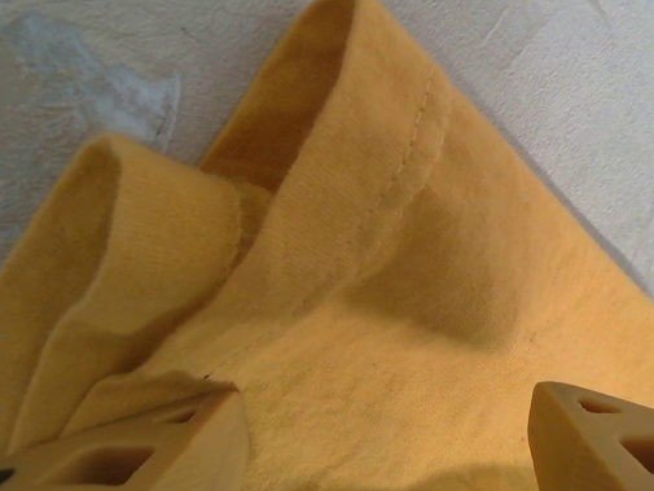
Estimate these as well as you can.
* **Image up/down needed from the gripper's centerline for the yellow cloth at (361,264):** Up.
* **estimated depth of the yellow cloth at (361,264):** 9 cm.
